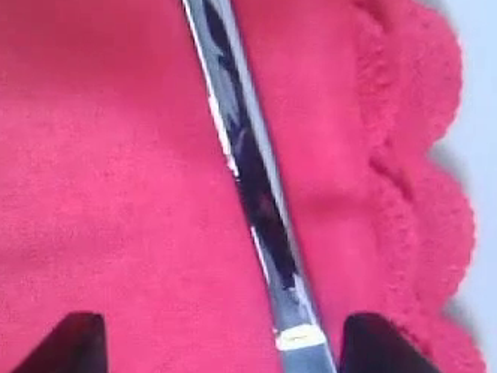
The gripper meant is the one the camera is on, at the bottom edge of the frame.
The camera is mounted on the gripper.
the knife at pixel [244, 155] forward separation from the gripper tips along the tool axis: 5.2 centimetres.
